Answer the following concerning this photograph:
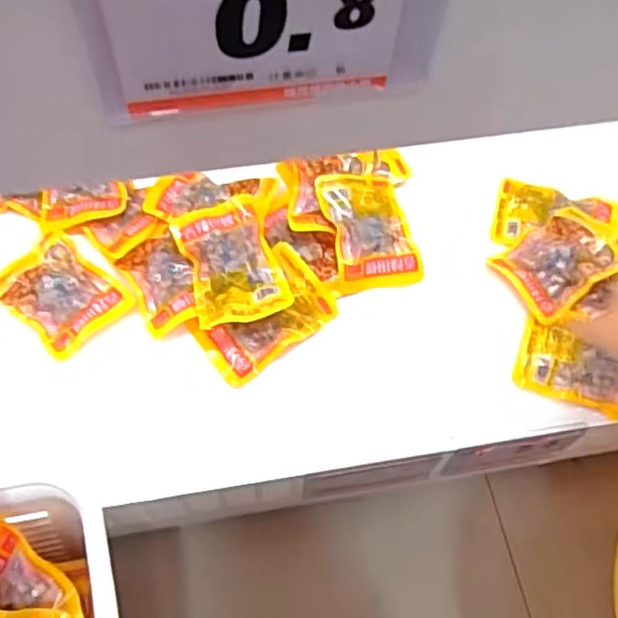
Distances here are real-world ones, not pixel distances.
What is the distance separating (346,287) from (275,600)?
0.933 feet

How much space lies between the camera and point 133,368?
22.00 inches

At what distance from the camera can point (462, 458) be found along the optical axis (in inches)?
18.90

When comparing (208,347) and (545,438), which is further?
(208,347)

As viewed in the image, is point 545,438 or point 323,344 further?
point 323,344

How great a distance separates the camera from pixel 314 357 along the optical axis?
57.3 cm

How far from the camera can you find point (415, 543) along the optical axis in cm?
62.2

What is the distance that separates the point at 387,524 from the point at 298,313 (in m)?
0.220

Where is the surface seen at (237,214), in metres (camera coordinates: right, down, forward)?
(-0.064, -0.085, 0.586)

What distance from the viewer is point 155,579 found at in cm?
56.7

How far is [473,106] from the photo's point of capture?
0.221 meters

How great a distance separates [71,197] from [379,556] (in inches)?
17.31

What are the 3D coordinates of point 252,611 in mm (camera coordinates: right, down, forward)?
(-49, 265, 591)

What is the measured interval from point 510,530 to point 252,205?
1.255 ft

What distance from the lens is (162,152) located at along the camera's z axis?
21.6cm

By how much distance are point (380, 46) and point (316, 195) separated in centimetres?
42.3

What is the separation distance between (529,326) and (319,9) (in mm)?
460

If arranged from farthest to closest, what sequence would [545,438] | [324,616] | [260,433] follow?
1. [324,616]
2. [260,433]
3. [545,438]

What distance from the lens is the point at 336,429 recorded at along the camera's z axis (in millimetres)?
552

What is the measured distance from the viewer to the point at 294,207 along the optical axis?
611 millimetres

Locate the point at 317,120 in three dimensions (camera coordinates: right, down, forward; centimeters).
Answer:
(0.3, -6.2, 21.5)

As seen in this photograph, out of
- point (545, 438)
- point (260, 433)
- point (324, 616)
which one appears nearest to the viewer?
point (545, 438)

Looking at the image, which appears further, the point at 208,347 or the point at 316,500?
the point at 208,347
